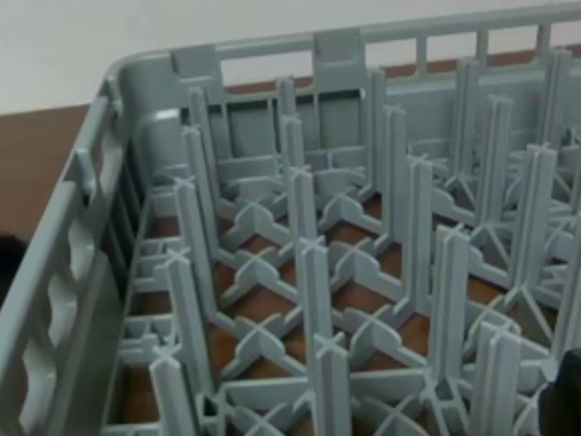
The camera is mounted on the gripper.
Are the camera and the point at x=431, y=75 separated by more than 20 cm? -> yes
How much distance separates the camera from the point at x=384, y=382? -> 29.6 cm
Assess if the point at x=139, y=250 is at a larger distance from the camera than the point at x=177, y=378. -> yes
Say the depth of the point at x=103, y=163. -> 35.8 cm
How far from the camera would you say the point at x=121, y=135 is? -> 39.1 cm
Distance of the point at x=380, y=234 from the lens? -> 39.8 cm
